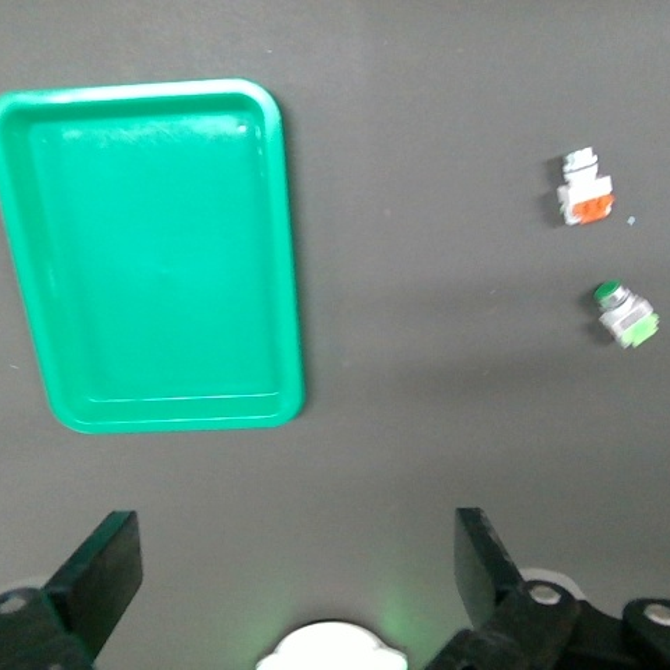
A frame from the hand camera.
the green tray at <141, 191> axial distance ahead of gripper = 36.6 cm.
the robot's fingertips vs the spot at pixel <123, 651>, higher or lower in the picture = Higher.
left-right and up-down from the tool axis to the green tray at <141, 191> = 17.4 cm left and 17.3 cm up.
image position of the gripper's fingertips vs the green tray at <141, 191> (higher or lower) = Lower.
